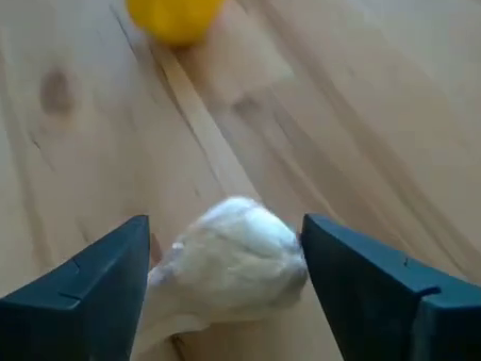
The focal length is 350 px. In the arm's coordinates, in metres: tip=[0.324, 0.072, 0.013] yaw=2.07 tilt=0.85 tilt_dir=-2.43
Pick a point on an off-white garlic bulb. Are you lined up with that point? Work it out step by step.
Off-white garlic bulb: at (228, 276)
Going straight down, the gripper lands at: (233, 229)
Offset right in the image ≈ -0.002 m
Offset up in the image ≈ -0.016 m
Image right, in the arm's axes = (cos(yaw), sin(yaw)) = (cos(2.07), sin(2.07)) = (-0.479, 0.878)
Image up, in the arm's axes = (-sin(yaw), cos(yaw)) = (-0.878, -0.479)
Move = offset right * image right + offset up * image up = -0.002 * (-0.479, 0.878) + (-0.016) * (-0.878, -0.479) = (0.015, 0.006) m
New position = tip + move = (0.324, 0.072) + (0.015, 0.006) = (0.339, 0.078) m
Distance to move = sqrt(0.015^2 + 0.006^2) = 0.016 m
Lined up (within 0.02 m)? 0.016 < 0.02, so yes
